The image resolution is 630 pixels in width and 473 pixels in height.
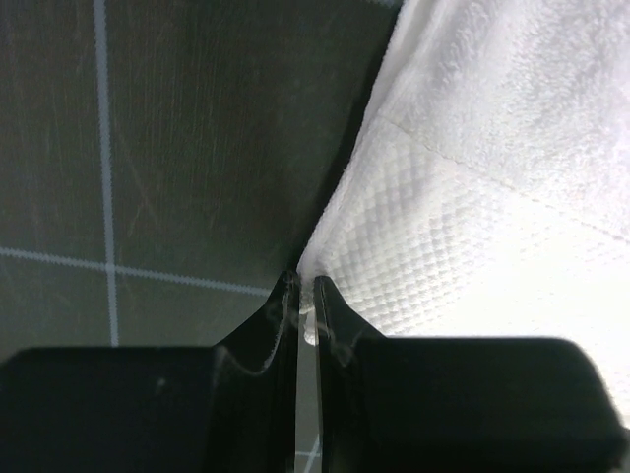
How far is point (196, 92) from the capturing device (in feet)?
0.388

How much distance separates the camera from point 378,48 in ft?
0.372

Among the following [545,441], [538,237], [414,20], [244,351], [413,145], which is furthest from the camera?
[538,237]

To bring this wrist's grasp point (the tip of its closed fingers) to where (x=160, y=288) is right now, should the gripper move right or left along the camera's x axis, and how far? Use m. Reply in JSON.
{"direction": "left", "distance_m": 0.059}

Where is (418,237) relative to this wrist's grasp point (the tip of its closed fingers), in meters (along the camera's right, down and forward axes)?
(0.043, -0.018, 0.002)

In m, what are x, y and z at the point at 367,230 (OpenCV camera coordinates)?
(0.020, -0.003, 0.148)

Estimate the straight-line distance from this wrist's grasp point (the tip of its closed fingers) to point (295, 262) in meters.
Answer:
0.010

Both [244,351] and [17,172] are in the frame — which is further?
[17,172]

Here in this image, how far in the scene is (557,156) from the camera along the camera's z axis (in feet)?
0.444

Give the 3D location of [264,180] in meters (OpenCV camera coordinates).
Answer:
(-0.018, -0.020, 0.133)

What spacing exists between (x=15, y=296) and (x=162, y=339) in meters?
0.060

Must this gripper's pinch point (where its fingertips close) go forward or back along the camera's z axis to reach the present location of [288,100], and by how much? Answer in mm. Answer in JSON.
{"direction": "back", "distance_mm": 29}

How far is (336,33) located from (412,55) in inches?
1.02

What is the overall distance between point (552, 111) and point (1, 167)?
0.609 ft

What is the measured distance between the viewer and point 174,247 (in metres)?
0.146

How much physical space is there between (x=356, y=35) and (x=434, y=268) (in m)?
0.093

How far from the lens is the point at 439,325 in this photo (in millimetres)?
173

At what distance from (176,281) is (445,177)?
110mm

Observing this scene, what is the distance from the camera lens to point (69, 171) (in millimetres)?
130

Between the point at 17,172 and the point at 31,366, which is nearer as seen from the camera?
the point at 31,366

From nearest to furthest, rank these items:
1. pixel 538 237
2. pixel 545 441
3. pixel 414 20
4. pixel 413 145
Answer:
pixel 545 441, pixel 414 20, pixel 413 145, pixel 538 237

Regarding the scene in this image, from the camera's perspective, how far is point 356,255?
15.4 cm

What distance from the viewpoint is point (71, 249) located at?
145 mm

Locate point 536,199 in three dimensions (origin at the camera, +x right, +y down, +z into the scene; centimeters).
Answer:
(8.3, -1.5, 14.4)

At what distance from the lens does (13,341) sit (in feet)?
0.551

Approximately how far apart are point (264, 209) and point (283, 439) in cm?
8.4

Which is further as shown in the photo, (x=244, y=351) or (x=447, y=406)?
(x=244, y=351)
